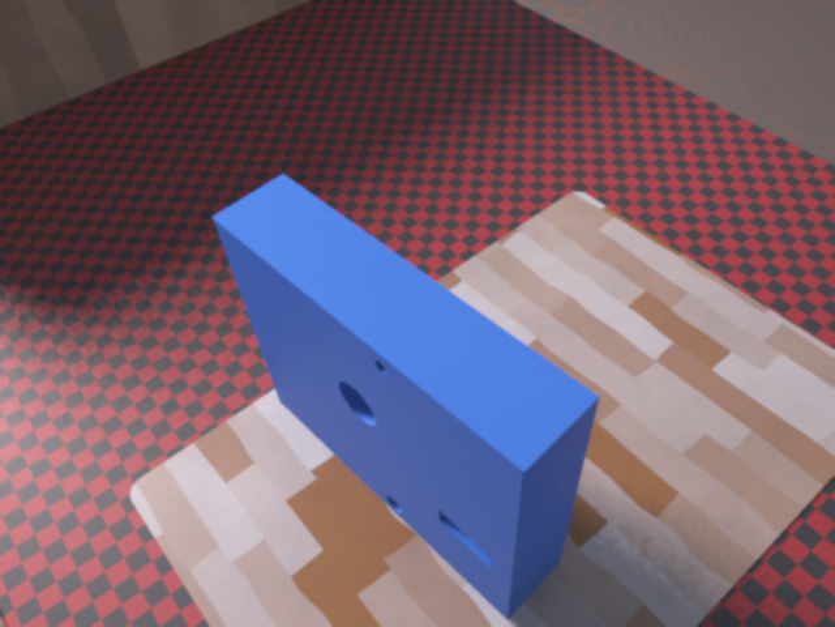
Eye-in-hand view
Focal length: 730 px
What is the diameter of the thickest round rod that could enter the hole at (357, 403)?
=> 2.6 cm
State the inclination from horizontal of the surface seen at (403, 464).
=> 90 degrees
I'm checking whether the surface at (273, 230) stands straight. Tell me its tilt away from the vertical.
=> 90 degrees
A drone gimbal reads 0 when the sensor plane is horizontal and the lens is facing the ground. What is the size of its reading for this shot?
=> 40 degrees
